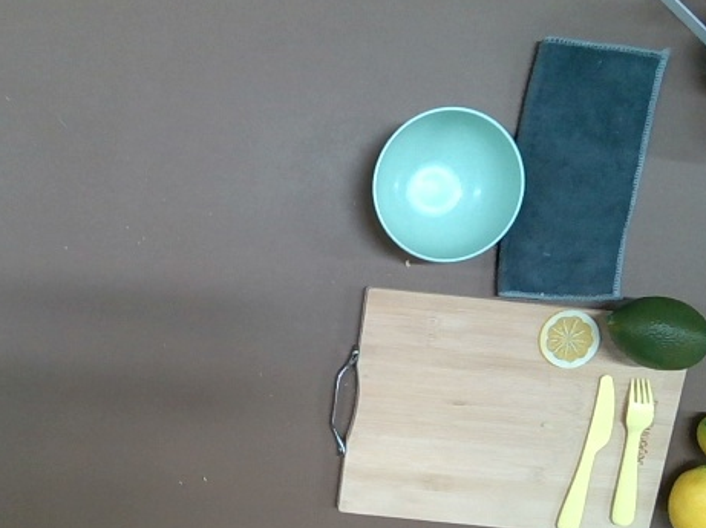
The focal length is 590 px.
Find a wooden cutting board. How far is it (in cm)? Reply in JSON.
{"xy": [469, 427], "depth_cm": 60.1}
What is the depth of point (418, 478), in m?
0.611
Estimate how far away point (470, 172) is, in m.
0.549
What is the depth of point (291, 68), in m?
0.552
